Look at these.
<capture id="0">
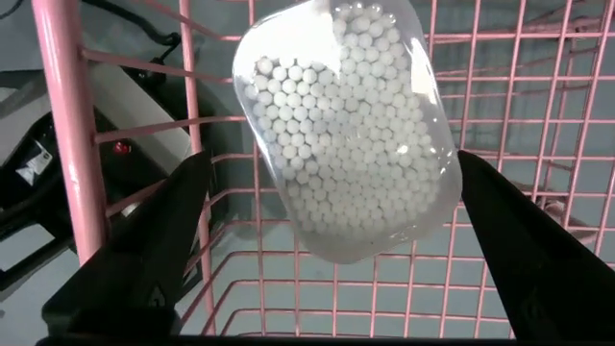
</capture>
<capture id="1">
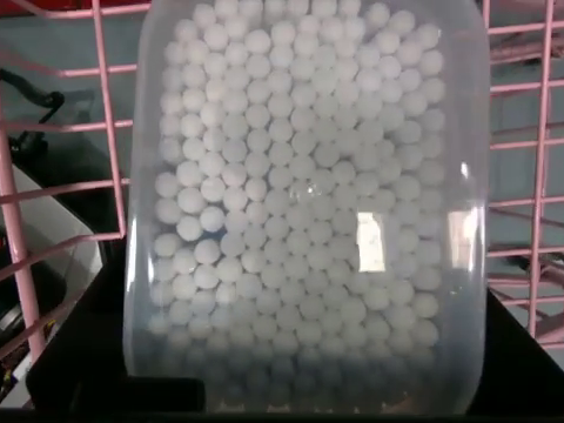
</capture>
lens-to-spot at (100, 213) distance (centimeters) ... 65.5
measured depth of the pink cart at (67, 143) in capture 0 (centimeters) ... 8.8
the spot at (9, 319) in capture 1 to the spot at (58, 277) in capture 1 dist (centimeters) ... 11.8
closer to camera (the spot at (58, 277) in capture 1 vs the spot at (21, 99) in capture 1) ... spot at (58, 277) in capture 1
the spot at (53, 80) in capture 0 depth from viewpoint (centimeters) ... 8.4
